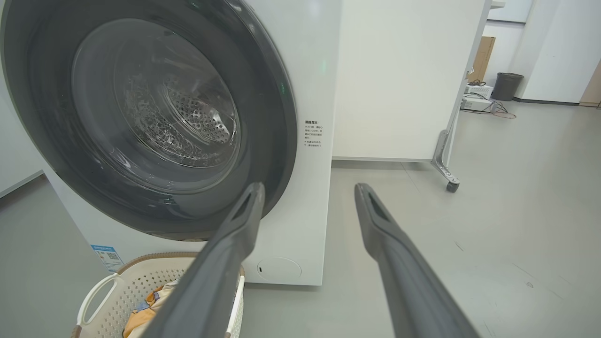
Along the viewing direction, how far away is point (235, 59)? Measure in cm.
29.5 cm
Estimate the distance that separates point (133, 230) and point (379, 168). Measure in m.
1.054 m
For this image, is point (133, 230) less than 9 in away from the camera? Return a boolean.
False
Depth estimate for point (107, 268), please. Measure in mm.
589 mm
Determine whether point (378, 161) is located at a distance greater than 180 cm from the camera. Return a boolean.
False
